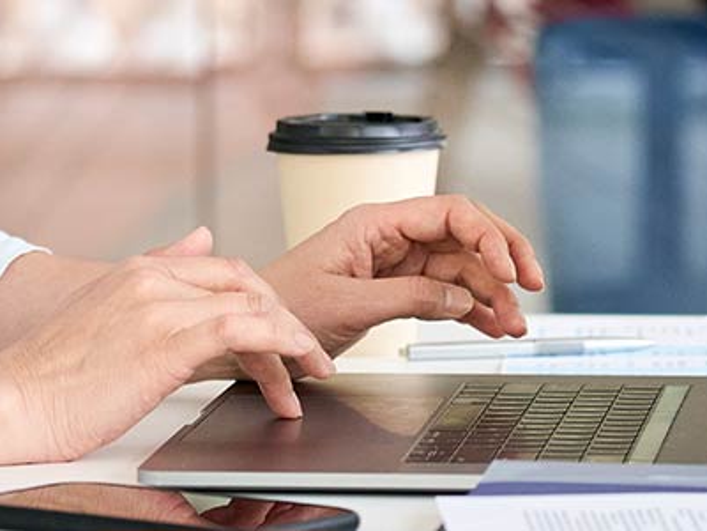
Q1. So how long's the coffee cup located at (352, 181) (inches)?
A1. ~4.9 inches.

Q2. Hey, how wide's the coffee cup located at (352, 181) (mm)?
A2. ~78 millimetres.

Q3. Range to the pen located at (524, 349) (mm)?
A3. ~1900 millimetres.

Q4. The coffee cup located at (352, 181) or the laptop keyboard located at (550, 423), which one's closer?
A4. The laptop keyboard.

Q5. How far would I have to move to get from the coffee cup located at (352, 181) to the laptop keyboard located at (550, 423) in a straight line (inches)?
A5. ~14.4 inches.

